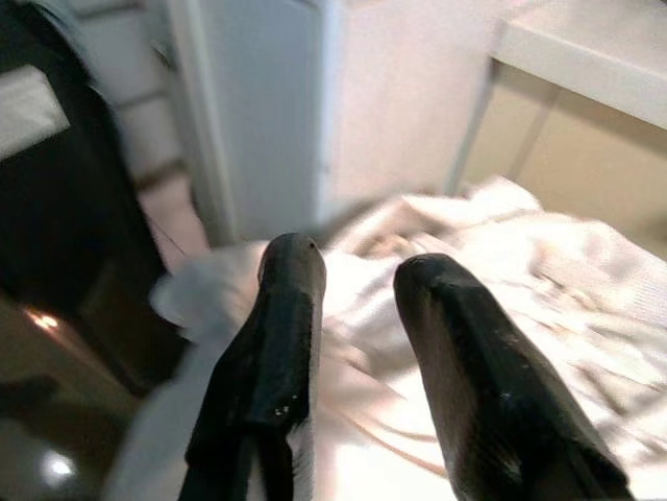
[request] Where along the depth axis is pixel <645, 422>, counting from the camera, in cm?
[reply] 21.6 centimeters
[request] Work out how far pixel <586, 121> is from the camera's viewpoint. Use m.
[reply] 0.363 meters
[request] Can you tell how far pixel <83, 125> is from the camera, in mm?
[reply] 362 millimeters
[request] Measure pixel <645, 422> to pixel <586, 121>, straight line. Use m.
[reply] 0.253 meters
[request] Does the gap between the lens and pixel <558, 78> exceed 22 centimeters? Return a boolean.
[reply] true
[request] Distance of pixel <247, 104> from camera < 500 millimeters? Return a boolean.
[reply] true
